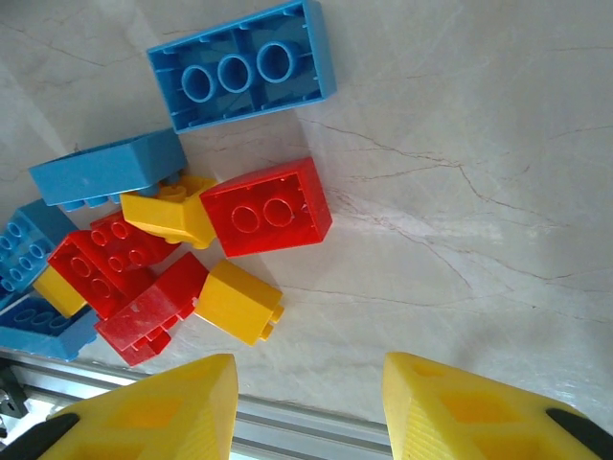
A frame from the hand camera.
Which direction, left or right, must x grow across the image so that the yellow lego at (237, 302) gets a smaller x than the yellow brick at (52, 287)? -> Left
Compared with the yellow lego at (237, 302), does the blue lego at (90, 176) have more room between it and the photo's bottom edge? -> Yes
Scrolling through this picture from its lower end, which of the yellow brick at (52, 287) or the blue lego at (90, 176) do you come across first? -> The yellow brick
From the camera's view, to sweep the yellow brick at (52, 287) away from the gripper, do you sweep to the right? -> No
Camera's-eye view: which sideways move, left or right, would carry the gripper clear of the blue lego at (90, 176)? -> Right
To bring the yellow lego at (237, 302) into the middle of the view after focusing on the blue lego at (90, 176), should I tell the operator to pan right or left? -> Right
